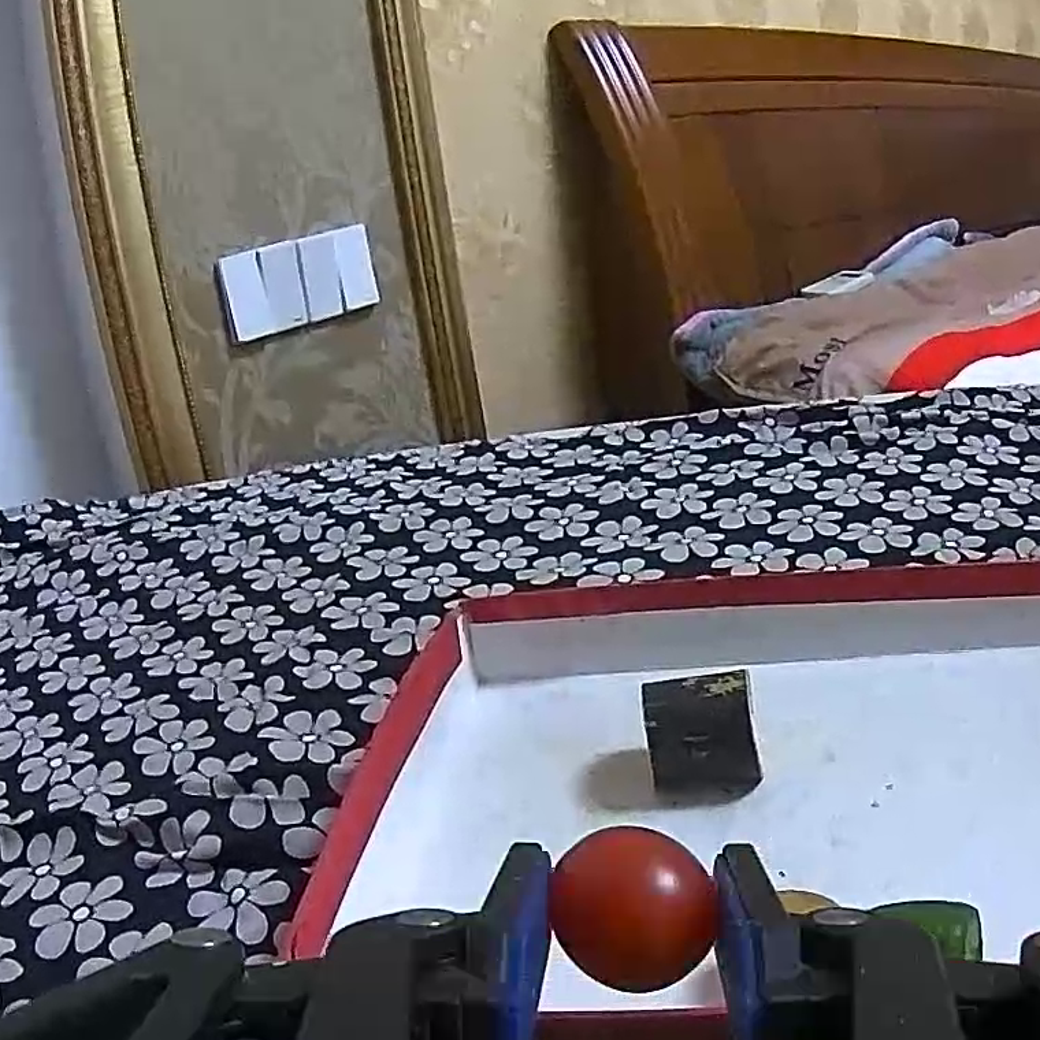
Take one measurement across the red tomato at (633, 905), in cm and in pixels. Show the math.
Physical size ≈ 2.2 cm
Endpoints: (576, 963), (687, 852)
Size in the image = √((687 − 576)² + (963 − 852)²) = 157 px
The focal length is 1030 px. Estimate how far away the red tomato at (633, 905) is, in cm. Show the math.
Depth = focal length × physical size / size in the image = 1030 × 2.2 / 157 = 14.4 cm
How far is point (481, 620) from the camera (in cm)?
37.9
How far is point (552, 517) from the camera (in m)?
0.548
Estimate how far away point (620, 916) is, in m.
0.133
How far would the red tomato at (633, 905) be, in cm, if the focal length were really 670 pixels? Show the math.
Depth = focal length × physical size / size in the image = 670 × 2.2 / 157 = 9.4 cm
